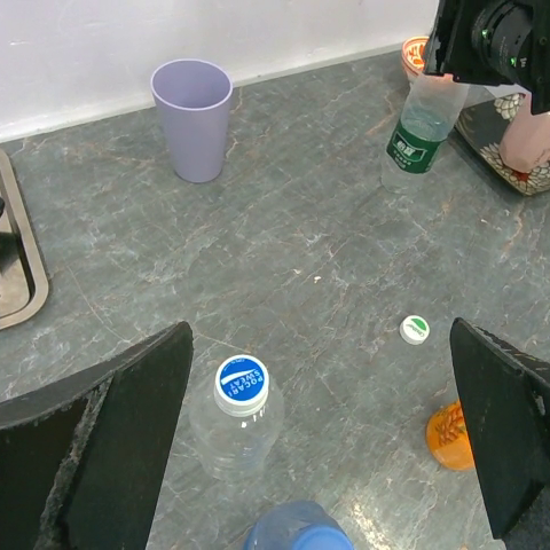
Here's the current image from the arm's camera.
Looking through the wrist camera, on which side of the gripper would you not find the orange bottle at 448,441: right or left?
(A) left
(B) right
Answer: (A)
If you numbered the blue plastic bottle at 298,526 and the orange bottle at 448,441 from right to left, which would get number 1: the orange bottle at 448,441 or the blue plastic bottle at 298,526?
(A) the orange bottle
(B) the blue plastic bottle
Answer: (A)
